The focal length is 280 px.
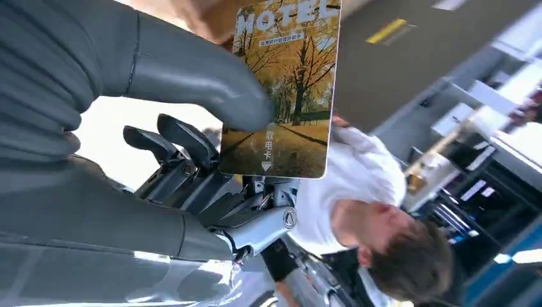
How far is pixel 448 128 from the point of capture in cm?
251.2

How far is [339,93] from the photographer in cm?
40.4

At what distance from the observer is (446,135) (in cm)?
250.1

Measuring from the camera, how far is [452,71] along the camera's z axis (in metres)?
0.353

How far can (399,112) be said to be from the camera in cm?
34.4

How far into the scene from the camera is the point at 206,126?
1.706ft
